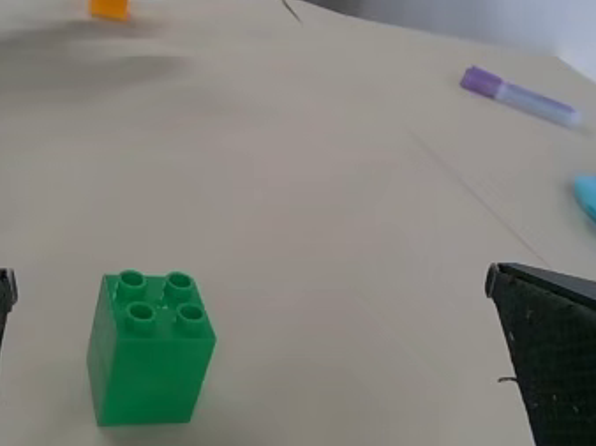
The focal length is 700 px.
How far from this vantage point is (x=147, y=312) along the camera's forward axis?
0.210 meters

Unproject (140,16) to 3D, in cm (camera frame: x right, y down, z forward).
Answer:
(-13.4, -17.6, 58.5)

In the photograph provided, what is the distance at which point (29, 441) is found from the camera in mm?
202

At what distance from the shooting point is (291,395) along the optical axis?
0.837ft

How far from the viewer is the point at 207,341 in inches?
8.34

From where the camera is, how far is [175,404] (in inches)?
8.73

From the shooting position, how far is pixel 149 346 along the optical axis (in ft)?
0.670

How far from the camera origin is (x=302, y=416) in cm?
24.8

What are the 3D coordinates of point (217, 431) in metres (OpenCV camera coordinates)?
(-0.027, 0.070, 0.230)

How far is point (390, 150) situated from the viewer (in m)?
0.498

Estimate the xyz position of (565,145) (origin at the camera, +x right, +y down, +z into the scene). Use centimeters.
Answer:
(23.4, -6.8, 63.9)

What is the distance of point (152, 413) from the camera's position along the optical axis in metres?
0.221
